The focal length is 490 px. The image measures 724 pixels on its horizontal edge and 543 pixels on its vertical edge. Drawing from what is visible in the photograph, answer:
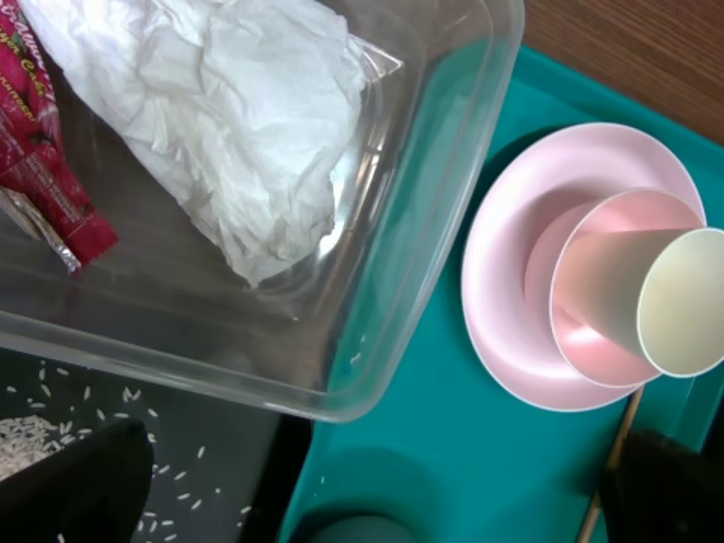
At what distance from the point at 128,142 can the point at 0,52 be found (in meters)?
0.055

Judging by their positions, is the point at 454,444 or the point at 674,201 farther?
the point at 454,444

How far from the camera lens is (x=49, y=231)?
209 millimetres

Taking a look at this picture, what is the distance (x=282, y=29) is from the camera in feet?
0.741

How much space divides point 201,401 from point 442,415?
151mm

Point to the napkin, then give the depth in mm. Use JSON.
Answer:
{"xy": [230, 122], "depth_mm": 229}

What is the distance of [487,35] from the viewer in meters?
0.190

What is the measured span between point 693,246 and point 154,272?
27.5cm

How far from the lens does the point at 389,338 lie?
197 millimetres

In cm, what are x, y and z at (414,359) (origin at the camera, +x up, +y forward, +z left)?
(-5.6, 30.9, -3.3)

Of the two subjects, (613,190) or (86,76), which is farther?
(613,190)

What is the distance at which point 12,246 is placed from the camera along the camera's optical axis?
246 millimetres

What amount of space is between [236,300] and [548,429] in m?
0.235

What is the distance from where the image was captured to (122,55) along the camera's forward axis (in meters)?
0.209

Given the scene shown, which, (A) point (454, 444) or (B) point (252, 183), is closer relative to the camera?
(B) point (252, 183)

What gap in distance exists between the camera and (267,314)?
28.0cm

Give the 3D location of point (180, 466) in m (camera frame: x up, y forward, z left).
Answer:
(-0.112, 0.284, 0.104)

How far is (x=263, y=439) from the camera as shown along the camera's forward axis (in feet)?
0.963
